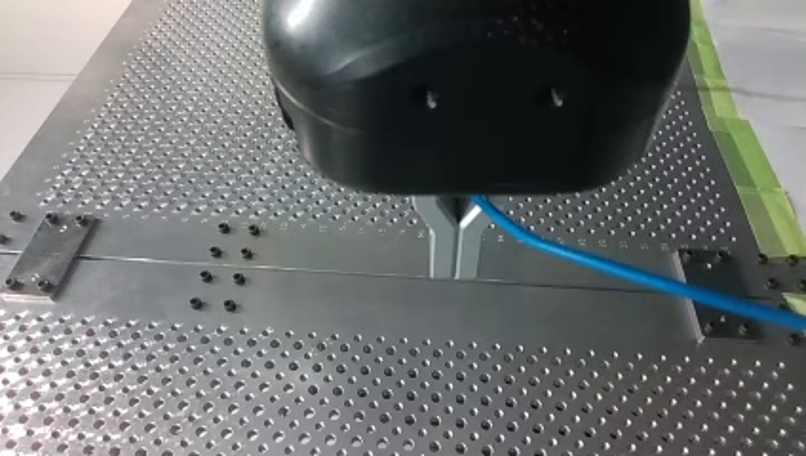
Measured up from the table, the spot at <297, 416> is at 0.0 centimetres.
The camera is 43.7 centimetres above the table.
